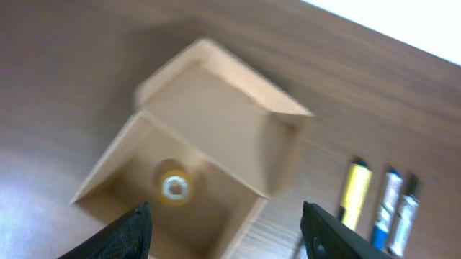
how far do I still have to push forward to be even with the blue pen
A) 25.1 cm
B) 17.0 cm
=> A
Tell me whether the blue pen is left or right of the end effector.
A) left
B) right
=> B
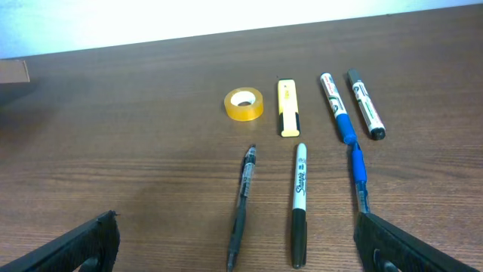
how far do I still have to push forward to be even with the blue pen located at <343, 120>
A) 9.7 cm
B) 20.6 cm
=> B
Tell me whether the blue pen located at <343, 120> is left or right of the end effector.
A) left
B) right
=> B
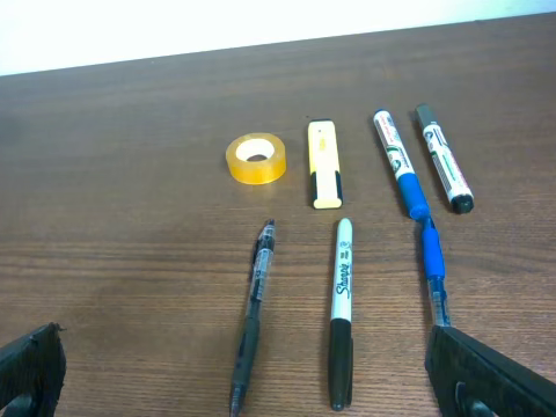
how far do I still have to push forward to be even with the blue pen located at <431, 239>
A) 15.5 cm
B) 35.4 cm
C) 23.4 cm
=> A
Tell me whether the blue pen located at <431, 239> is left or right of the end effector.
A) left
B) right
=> B
